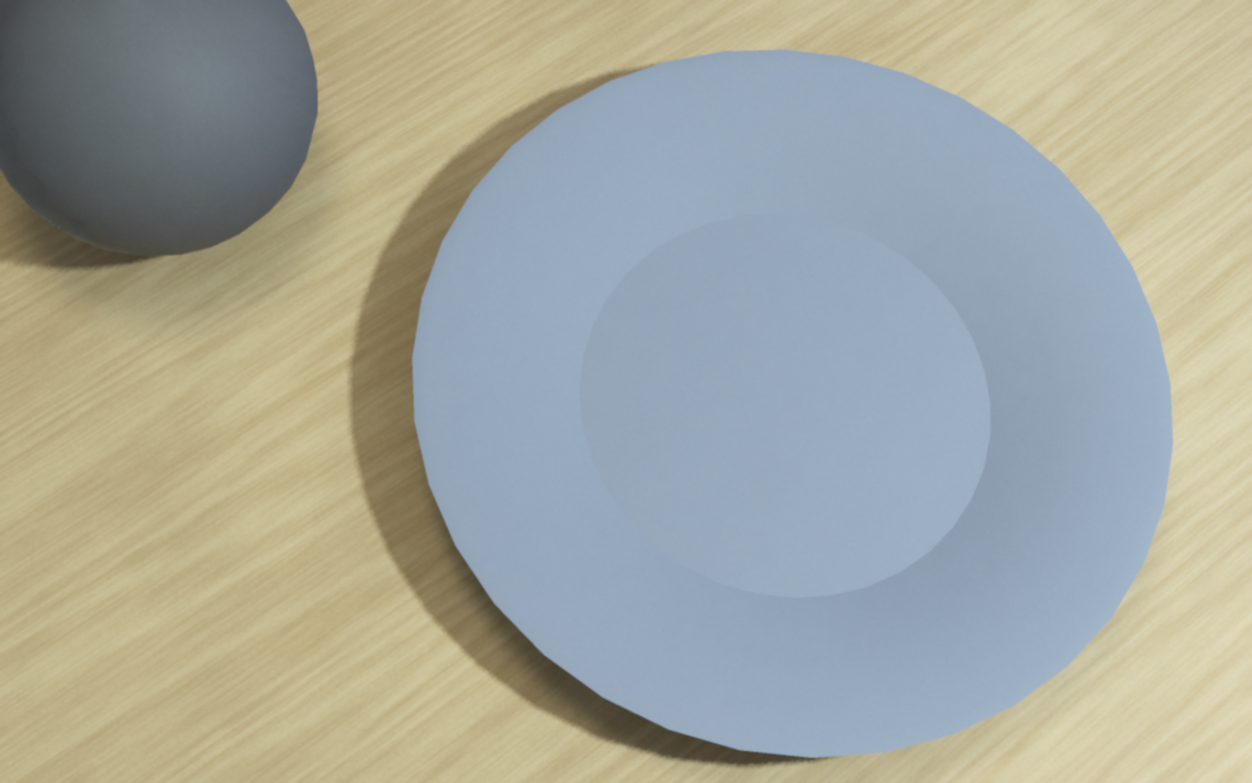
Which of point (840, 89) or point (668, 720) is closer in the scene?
point (668, 720)

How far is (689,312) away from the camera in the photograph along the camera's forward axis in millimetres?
351

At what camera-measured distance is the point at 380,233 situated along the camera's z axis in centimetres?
35.8

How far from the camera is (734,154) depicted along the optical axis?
14.19 inches

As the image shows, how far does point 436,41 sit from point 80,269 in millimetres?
96

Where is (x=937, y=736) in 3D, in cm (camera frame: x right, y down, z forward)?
(5.9, 6.5, 30.6)

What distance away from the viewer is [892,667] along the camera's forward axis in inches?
12.41

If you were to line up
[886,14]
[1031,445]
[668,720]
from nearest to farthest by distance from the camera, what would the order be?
[668,720]
[1031,445]
[886,14]

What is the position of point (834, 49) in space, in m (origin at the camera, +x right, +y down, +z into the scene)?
(0.050, -0.081, 0.386)

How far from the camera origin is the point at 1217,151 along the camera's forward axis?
382 mm

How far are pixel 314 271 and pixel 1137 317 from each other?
0.580ft

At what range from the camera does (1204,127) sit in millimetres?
385

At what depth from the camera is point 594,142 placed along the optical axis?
1.160ft

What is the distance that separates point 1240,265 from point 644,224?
0.14 meters

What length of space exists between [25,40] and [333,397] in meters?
0.09

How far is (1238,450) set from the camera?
35.3cm

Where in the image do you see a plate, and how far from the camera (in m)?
(792, 402), 0.345 m

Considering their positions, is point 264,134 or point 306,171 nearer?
point 264,134
